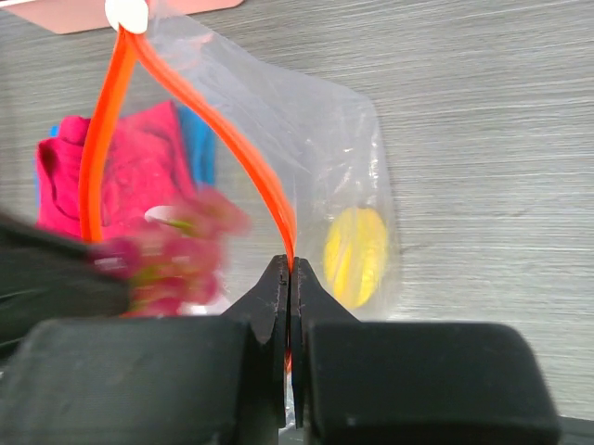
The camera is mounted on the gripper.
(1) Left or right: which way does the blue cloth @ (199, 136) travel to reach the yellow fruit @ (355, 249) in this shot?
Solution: Right.
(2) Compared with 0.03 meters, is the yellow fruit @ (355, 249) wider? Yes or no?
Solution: Yes.
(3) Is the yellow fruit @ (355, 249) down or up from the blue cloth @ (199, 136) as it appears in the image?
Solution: Down.
